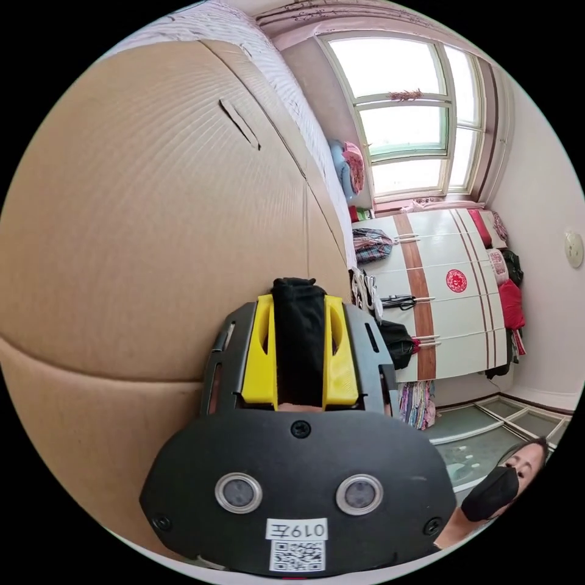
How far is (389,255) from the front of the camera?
275.6 centimetres

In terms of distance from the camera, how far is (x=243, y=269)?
20.7 cm

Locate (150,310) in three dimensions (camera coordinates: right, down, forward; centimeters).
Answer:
(-10.8, 1.1, 10.1)

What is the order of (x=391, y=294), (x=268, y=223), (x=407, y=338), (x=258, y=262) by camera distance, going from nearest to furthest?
(x=258, y=262) < (x=268, y=223) < (x=407, y=338) < (x=391, y=294)

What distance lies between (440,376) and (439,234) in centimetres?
249.1

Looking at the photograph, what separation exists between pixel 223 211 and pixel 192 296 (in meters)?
0.111

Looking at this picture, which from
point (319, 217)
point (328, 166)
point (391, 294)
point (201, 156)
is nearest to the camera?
point (201, 156)

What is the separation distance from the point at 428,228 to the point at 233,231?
372.6 cm

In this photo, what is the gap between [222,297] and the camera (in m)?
0.171

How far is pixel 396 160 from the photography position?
7.383ft

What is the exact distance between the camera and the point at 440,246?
235.4 centimetres

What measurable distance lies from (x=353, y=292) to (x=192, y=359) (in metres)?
1.310

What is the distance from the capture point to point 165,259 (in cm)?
11.6

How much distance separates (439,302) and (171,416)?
3.193 meters

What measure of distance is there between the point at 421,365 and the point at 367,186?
10.620ft

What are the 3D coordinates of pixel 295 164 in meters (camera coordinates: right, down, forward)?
(0.004, -0.419, 0.454)

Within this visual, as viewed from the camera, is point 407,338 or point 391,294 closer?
point 407,338

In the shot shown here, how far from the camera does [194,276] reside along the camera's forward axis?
5.59 inches

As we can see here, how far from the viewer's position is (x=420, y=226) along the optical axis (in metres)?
2.627

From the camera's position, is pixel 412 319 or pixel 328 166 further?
pixel 412 319

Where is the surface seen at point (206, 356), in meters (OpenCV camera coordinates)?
(-0.083, 0.057, 0.143)

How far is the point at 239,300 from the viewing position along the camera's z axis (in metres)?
0.194

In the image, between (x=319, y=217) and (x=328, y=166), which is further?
(x=328, y=166)
